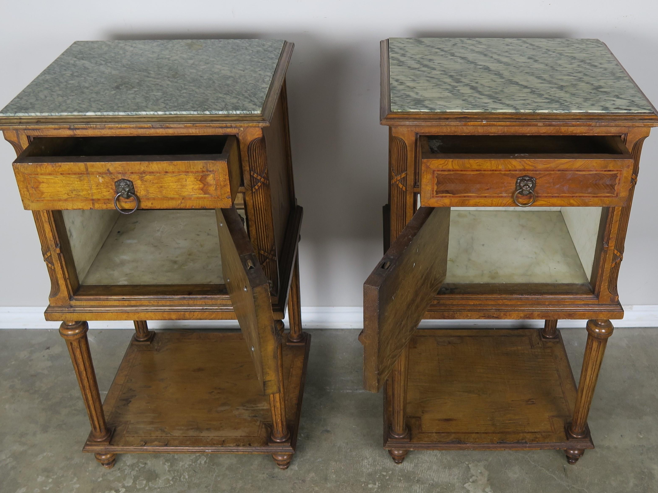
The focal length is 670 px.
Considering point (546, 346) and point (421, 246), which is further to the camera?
point (546, 346)

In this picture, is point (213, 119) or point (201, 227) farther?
point (201, 227)

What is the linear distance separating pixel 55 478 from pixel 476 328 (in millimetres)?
1458

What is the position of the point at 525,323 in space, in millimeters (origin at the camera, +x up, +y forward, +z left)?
(-281, 2450, -719)

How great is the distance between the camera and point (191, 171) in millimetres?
1373

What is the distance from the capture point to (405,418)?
1.92 meters

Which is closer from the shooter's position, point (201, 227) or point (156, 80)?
point (156, 80)

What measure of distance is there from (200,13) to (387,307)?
110cm

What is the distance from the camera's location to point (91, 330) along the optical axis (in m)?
2.50

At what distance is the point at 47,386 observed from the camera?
225 centimetres

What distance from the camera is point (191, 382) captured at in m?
2.18

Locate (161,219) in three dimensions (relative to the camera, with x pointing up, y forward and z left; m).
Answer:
(0.08, 1.97, 0.49)

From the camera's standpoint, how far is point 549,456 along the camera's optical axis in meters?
1.96

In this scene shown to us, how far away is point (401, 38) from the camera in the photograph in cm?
181

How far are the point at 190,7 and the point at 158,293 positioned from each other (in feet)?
2.71

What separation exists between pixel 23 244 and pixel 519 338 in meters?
1.78

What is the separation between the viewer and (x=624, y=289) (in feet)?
7.79

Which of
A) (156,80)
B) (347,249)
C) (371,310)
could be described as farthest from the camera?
(347,249)

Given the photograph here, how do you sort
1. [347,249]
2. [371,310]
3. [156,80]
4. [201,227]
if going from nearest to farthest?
[371,310]
[156,80]
[201,227]
[347,249]

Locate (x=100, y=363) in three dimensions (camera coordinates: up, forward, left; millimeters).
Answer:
(-415, 2366, 811)

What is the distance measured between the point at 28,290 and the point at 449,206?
5.66ft

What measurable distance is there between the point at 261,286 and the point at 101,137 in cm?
73

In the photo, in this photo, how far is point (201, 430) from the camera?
200 cm
